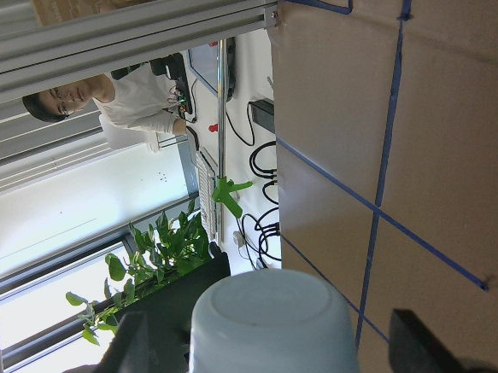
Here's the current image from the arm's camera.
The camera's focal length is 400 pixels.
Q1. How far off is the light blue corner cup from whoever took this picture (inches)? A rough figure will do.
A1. 5 inches

